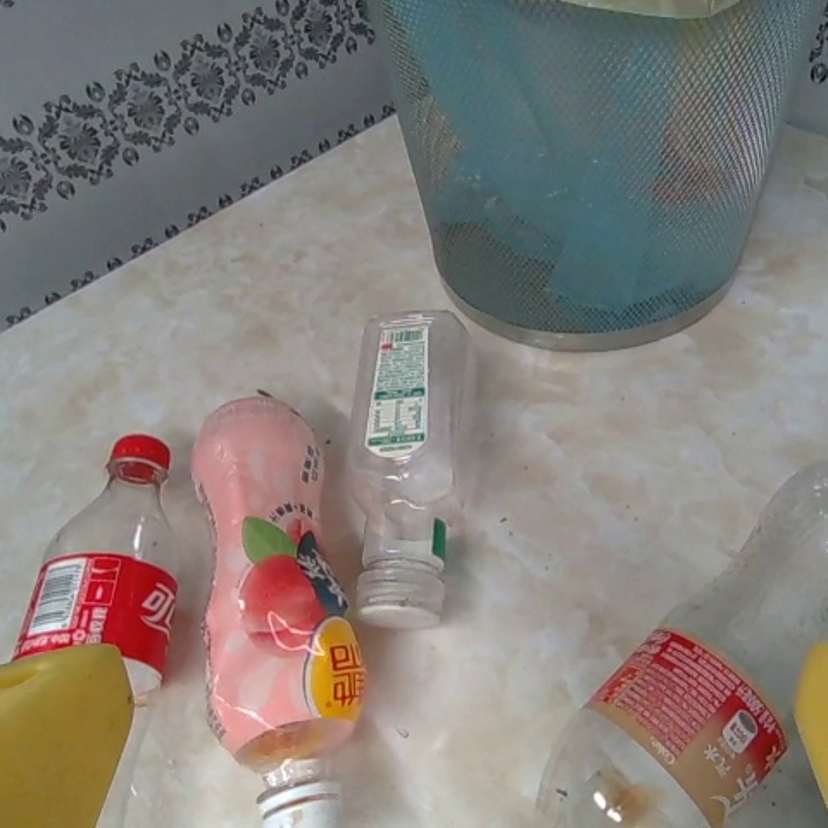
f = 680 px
Would at least one of these be false in the camera view: 'the pink bottle at (283, 663) is left of the gripper', 'the gripper is right of the pink bottle at (283, 663)'?
(A) no
(B) yes
Answer:
(A)
For a grab at the centre of this view, which way would the grab be too far relative to the pink bottle at (283, 663), right or left?
(A) right
(B) left
Answer:
(A)
